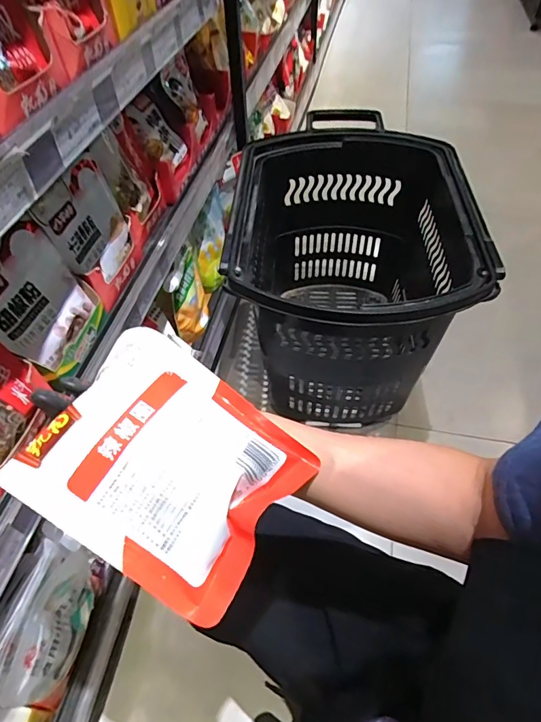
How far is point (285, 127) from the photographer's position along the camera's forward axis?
1.39 meters

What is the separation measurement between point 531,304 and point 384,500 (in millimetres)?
1001

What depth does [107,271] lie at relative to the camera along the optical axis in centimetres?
60.7

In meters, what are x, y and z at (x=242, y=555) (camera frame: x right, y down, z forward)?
(-0.018, 0.128, 0.296)

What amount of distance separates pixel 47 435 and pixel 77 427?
0.02 m

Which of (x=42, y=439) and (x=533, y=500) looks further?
(x=42, y=439)

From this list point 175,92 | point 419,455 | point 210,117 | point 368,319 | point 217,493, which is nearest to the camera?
point 217,493

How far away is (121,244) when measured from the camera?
631mm

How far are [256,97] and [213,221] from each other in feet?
1.53

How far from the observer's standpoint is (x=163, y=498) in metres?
0.30

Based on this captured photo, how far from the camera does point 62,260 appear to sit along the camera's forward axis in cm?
53.7

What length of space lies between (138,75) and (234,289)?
0.941 ft

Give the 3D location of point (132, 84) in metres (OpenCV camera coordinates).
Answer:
(-0.168, -0.337, 0.548)

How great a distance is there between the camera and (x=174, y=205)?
760 millimetres

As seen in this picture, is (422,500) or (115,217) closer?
(422,500)

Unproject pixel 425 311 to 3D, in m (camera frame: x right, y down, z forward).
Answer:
(0.193, -0.062, 0.561)

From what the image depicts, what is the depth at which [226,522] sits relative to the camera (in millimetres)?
299

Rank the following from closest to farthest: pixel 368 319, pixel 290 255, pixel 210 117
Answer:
pixel 368 319, pixel 210 117, pixel 290 255

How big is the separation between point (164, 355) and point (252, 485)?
0.12 meters

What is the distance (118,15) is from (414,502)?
0.63m

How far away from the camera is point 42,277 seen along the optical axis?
51.2 cm

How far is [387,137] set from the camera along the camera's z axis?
840 mm

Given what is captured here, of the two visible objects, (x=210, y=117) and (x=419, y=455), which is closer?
(x=419, y=455)
